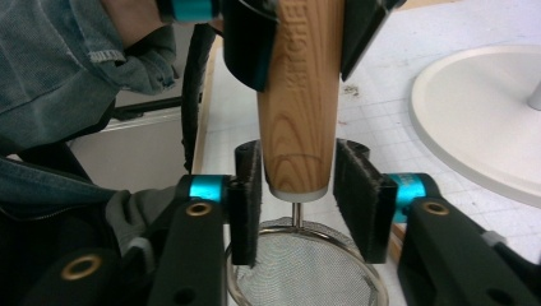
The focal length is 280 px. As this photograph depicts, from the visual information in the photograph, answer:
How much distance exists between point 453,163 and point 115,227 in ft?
1.140

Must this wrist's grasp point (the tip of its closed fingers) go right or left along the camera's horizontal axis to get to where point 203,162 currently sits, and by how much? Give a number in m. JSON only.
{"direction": "left", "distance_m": 0.076}

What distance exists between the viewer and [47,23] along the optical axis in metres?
0.198

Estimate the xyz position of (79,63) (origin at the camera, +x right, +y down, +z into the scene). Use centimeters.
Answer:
(-14.8, -7.0, 21.3)

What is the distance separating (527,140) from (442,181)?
76 millimetres

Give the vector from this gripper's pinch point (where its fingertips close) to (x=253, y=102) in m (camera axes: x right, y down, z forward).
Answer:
(-0.029, -0.069, 0.221)

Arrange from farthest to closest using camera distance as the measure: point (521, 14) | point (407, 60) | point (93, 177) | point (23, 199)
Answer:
point (93, 177), point (521, 14), point (407, 60), point (23, 199)

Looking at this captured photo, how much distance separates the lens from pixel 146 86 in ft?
0.767

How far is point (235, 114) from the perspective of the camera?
1.066 ft

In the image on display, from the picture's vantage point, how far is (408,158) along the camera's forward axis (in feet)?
0.791

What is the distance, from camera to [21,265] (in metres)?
0.246

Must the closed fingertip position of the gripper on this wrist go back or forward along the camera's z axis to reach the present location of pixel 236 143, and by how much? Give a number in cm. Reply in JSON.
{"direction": "forward", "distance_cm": 17.8}

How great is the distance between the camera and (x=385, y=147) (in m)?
0.254

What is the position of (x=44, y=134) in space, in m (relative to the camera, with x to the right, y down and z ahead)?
(-0.202, -0.017, 0.246)

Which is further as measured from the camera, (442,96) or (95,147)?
(95,147)

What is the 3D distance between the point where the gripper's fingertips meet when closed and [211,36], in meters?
0.139

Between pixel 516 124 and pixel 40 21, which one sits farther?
pixel 516 124

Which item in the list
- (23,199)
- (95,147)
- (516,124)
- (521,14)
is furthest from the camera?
(95,147)

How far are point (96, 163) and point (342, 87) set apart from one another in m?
1.321

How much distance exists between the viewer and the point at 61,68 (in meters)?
0.218

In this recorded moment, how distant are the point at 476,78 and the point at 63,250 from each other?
1.491 feet

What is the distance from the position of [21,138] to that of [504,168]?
1.327ft

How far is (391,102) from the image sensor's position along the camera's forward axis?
293 millimetres

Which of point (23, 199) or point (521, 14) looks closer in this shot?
point (23, 199)

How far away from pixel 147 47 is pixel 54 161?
0.838ft

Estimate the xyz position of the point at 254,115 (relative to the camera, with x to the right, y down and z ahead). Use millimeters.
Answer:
(-17, -43, 315)

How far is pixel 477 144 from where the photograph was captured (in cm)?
22.6
